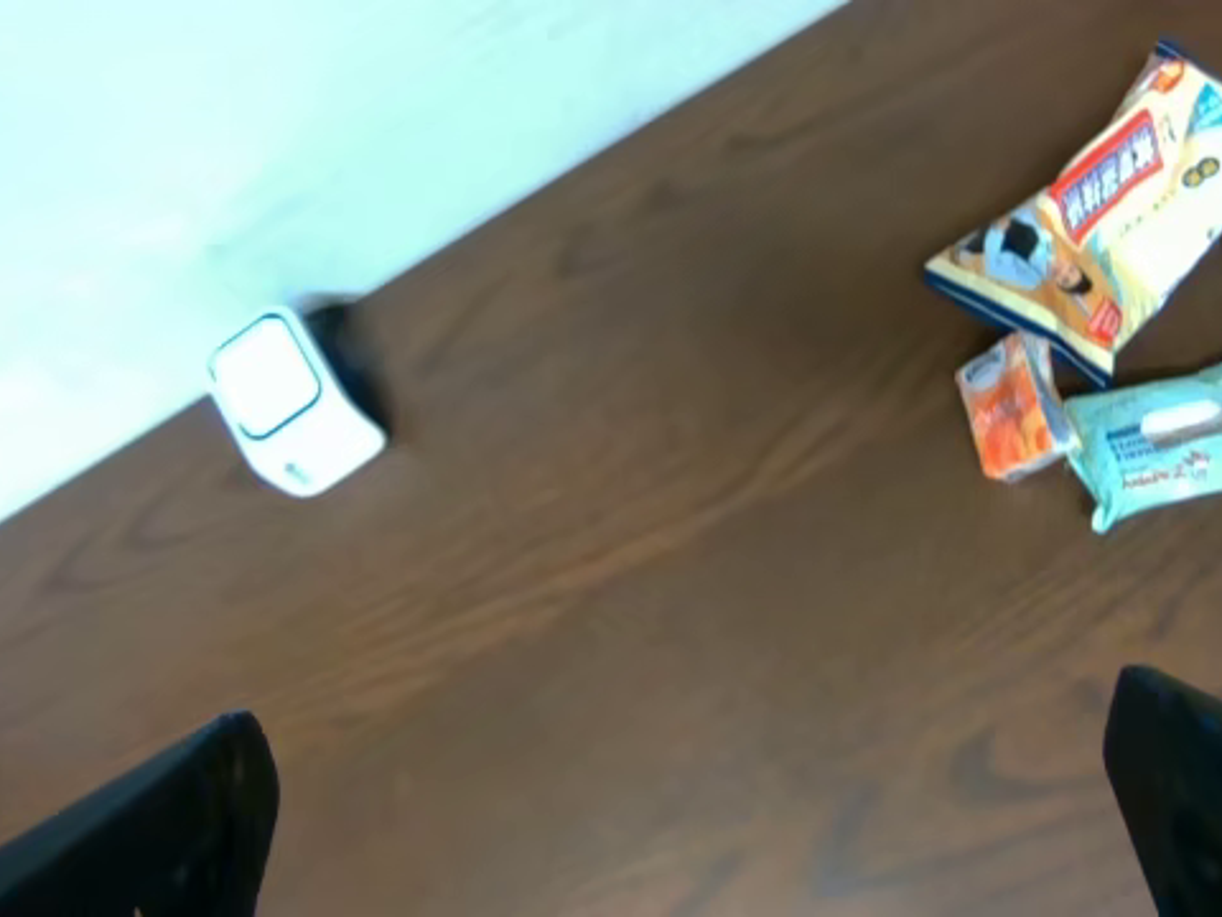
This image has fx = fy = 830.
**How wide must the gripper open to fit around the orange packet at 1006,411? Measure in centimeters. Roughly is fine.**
5cm

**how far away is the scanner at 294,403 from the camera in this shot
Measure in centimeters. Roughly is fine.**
60cm

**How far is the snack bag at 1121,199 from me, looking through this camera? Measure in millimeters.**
501mm

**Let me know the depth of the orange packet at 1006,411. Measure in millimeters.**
486mm

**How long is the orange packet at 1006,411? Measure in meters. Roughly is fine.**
0.08m

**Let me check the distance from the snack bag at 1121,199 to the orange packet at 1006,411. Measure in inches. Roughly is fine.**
6in

